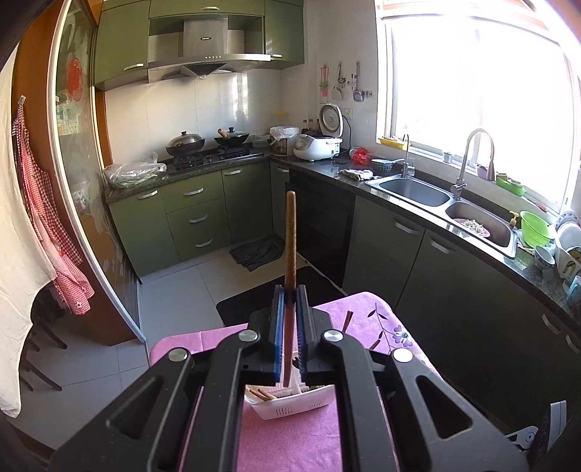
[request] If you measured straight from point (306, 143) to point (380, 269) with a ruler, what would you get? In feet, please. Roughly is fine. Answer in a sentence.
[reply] They're about 3 feet apart.
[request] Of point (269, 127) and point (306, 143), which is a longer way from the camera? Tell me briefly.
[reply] Point (269, 127), I'd say.
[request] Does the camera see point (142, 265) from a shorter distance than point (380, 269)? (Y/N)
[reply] N
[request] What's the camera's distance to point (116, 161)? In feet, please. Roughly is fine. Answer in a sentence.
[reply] Its depth is about 5 feet.
